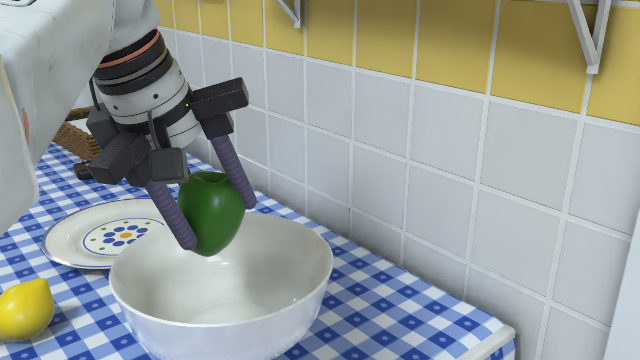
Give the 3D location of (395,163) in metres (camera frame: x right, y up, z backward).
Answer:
(0.096, 0.021, -0.705)

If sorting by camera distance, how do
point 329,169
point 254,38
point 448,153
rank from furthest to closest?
point 254,38
point 329,169
point 448,153

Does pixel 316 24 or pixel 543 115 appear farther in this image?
pixel 316 24

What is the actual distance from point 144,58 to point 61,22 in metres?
0.201

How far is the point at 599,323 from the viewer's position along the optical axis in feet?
1.785

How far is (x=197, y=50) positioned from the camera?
1033 millimetres

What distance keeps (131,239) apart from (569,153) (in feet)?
1.875

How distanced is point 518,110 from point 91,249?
56.9 cm

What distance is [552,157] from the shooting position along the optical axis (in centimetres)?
53.9

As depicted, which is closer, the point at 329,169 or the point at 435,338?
the point at 435,338

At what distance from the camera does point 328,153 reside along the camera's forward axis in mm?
806

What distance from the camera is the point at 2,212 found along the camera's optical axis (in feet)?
0.569

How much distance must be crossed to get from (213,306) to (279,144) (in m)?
0.337

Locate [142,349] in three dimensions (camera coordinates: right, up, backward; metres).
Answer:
(-0.183, -0.175, -0.575)

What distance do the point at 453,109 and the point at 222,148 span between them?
266 millimetres

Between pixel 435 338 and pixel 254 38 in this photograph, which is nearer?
pixel 435 338

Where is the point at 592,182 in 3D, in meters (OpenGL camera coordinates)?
(0.252, -0.002, -0.514)

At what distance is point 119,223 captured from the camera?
2.714 feet

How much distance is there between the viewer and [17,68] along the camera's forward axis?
0.180 metres

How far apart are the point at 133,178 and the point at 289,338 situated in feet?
0.655

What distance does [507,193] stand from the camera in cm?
58.9

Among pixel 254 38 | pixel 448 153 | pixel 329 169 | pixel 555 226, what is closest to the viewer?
pixel 555 226

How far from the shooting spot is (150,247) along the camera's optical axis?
61.2 centimetres
